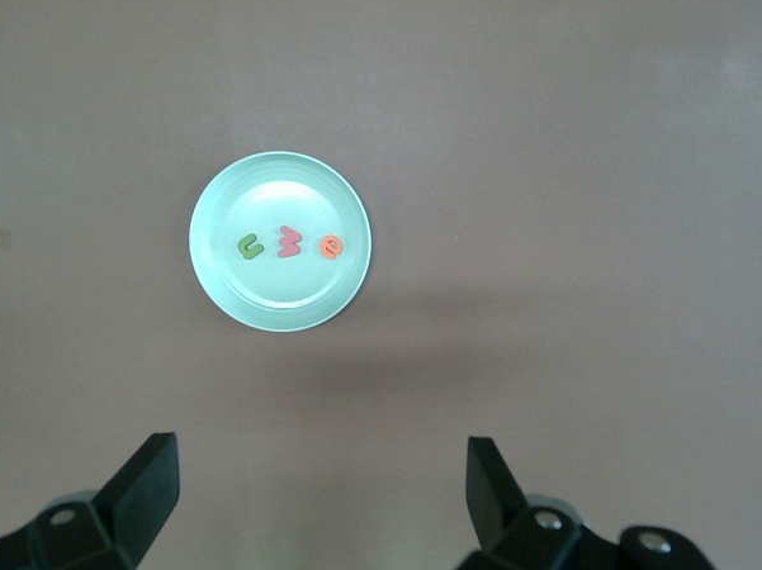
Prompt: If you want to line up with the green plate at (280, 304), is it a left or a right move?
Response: left

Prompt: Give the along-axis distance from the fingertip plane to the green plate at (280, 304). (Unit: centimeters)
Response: 40 centimeters

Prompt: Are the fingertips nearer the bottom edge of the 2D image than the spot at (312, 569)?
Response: no

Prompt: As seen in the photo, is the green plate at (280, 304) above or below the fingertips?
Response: above

